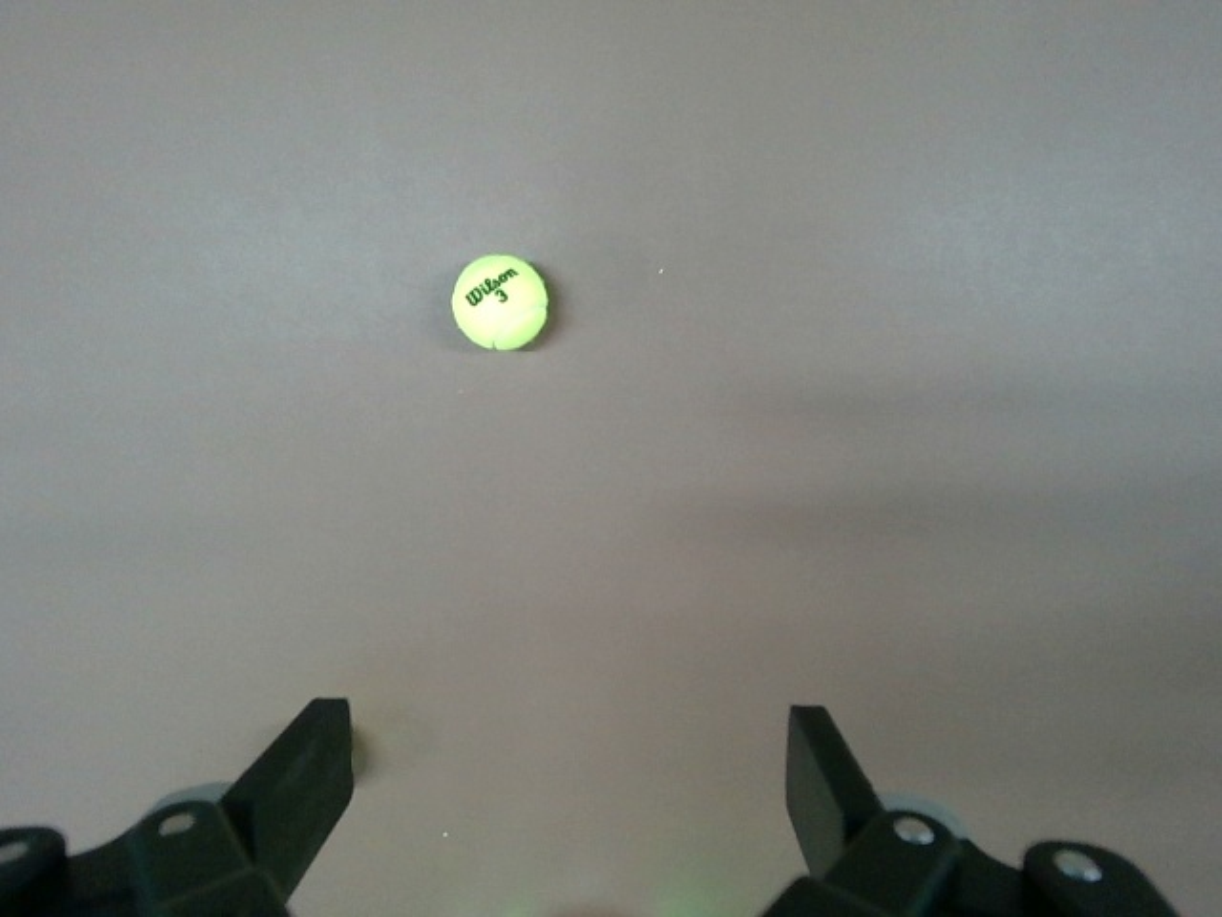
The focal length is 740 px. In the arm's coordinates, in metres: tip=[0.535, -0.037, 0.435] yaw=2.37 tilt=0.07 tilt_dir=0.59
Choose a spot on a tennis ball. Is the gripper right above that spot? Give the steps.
Tennis ball: at (499, 300)
Spot straight below the gripper: (612, 457)
Offset right in the picture: about -0.075 m
Offset up in the picture: about 0.121 m
Picture right, in the arm's axes = (cos(yaw), sin(yaw)) = (cos(2.37), sin(2.37)) = (-0.717, 0.697)
Picture up, in the arm's axes = (-sin(yaw), cos(yaw)) = (-0.697, -0.717)
Move = offset right * picture right + offset up * picture up = -0.075 * (-0.717, 0.697) + 0.121 * (-0.697, -0.717) = (-0.031, -0.139) m
Target = tip + move = (0.535, -0.037) + (-0.031, -0.139) = (0.504, -0.176) m
Length of the move = sqrt((-0.031)^2 + (-0.139)^2) = 0.142 m
Lined up (within 0.02 m)? 0.142 >= 0.02, so no
